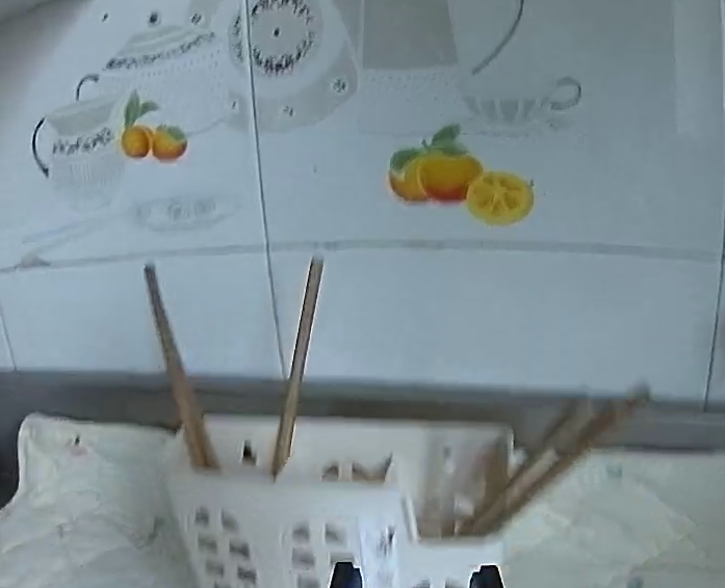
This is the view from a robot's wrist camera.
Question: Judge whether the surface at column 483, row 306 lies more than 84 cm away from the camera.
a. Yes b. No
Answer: b. No

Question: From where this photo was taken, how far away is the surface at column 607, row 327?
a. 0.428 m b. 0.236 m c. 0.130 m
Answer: a. 0.428 m

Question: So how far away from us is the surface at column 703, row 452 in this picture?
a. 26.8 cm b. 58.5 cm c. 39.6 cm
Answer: c. 39.6 cm

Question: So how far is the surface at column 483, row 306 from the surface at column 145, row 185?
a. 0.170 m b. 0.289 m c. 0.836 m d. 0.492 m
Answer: b. 0.289 m

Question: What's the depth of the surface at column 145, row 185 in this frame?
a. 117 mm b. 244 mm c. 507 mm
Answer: c. 507 mm

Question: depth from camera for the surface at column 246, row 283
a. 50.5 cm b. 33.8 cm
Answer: a. 50.5 cm

